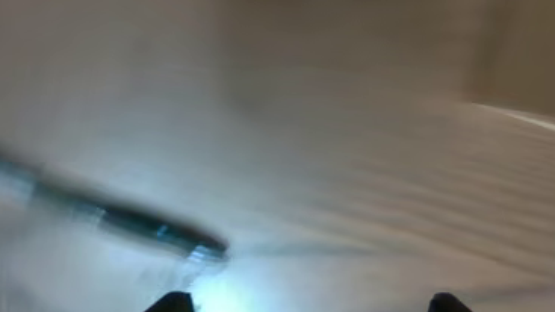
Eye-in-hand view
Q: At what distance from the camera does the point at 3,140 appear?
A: Roughly 8.3 in from the viewpoint.
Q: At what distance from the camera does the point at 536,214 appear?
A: Roughly 9.6 in from the viewpoint.
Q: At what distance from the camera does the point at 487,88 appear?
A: Roughly 9.0 in from the viewpoint.
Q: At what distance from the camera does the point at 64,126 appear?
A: Roughly 8.3 in from the viewpoint.
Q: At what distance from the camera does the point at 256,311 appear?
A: Roughly 9.4 in from the viewpoint.
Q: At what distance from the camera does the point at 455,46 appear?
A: Roughly 8.8 in from the viewpoint.
